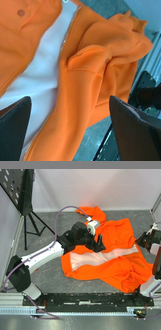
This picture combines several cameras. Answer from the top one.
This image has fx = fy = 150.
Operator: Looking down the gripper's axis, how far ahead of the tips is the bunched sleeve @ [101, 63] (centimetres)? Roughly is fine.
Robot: The bunched sleeve @ [101, 63] is 18 centimetres ahead.
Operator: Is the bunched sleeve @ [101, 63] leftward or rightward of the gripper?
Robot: Going by the photo, right.
